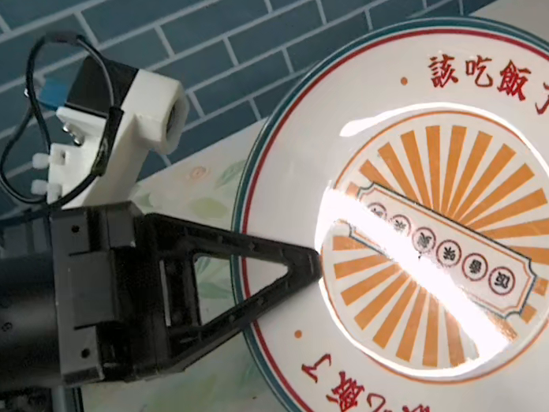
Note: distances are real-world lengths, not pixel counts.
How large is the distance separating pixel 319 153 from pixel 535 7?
58.2 centimetres

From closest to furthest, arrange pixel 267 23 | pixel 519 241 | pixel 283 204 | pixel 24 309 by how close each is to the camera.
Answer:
pixel 519 241, pixel 24 309, pixel 283 204, pixel 267 23

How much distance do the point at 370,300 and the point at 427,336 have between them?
3.1 cm

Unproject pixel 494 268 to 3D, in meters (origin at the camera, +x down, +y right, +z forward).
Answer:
(0.027, 0.098, 0.223)

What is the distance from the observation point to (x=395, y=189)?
0.25 metres

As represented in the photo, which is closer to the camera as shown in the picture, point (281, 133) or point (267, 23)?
point (281, 133)

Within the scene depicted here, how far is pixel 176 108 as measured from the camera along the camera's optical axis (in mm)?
277

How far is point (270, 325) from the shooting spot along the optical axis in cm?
25.7

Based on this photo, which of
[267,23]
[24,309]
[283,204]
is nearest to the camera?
[24,309]

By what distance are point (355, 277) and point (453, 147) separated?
75mm

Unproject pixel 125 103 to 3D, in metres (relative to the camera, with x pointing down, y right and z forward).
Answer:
(-0.043, -0.062, 0.266)

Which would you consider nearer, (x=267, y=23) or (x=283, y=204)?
(x=283, y=204)

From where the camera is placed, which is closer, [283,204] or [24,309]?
[24,309]

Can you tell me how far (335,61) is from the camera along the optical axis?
268 millimetres

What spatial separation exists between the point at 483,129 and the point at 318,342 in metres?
0.12

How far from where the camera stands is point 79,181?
0.883 feet

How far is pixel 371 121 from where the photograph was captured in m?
0.25

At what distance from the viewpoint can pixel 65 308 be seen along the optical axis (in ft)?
0.73

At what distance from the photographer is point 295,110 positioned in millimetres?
269

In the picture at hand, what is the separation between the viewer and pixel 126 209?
0.23 metres

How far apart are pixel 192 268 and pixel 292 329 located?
2.02 inches

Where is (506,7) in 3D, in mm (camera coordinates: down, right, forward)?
(-265, 328, 698)

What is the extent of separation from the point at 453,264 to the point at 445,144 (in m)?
0.05
